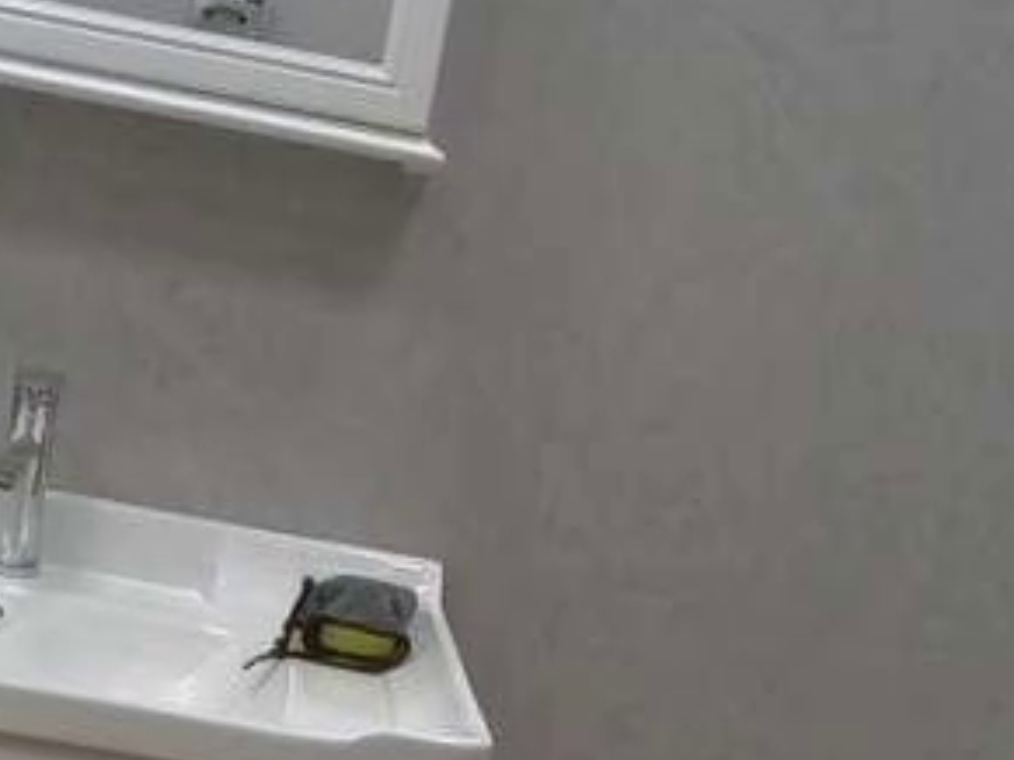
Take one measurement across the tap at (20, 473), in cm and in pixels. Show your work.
Real size ≈ 19.3 cm
Edges: (8, 572), (34, 368)
Apparent size = √((34 − 8)² + (572 − 368)²) = 206 px
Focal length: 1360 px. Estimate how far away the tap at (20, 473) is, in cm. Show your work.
Distance from the camera = focal length × real size ÷ apparent size = 1360 × 19.3 ÷ 206 = 127.4 cm
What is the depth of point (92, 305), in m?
1.31
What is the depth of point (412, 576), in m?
1.32
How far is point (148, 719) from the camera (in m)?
0.89
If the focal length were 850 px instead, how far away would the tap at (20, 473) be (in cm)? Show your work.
Distance from the camera = focal length × real size ÷ apparent size = 850 × 19.3 ÷ 206 = 79.6 cm
